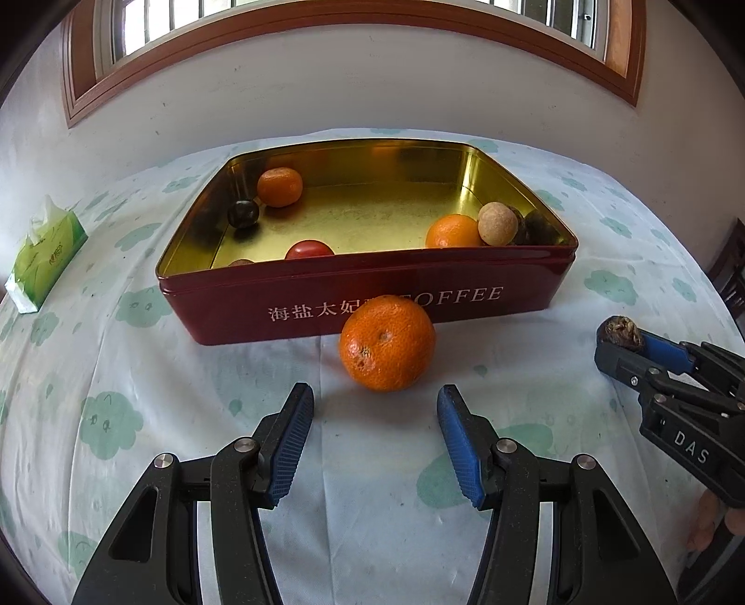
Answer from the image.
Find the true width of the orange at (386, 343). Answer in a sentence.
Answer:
A gripper closing on the orange at (386, 343) needs an opening of about 3.9 cm.
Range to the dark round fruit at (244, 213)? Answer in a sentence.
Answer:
The dark round fruit at (244, 213) appears at a camera distance of 20.4 cm.
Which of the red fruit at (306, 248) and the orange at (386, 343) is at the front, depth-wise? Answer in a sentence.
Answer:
Of the red fruit at (306, 248) and the orange at (386, 343), the lower depth value goes to the orange.
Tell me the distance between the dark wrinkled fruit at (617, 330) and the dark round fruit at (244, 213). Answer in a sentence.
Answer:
A string stretched from the dark wrinkled fruit at (617, 330) to the dark round fruit at (244, 213) would measure 28.1 cm.
